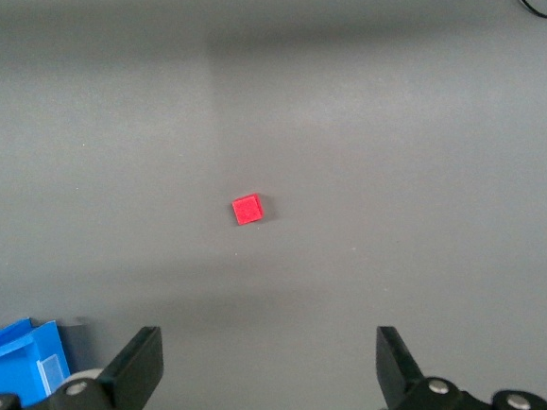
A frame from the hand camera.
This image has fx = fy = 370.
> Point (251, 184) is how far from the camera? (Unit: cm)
about 57.8 cm
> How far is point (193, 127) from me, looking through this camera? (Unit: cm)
about 57.0 cm
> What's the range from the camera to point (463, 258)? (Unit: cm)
about 57.7 cm
